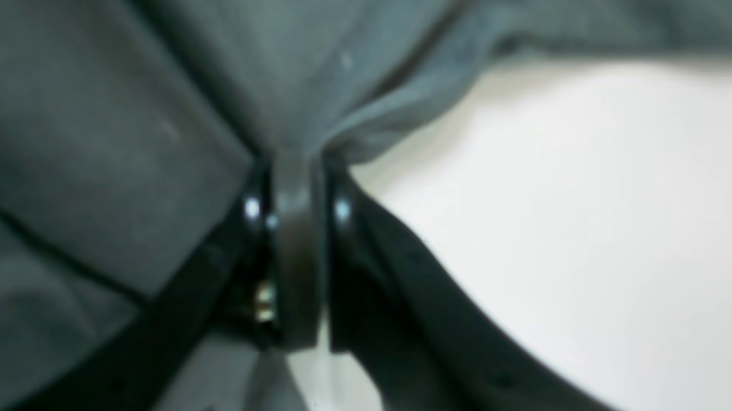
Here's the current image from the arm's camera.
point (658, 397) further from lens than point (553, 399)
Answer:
yes
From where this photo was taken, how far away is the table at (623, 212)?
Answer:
5.7 in
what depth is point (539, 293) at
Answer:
5.5 in
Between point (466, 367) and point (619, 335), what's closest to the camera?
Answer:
point (466, 367)
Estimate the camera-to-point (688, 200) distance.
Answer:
5.9 in
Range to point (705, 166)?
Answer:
5.9 in
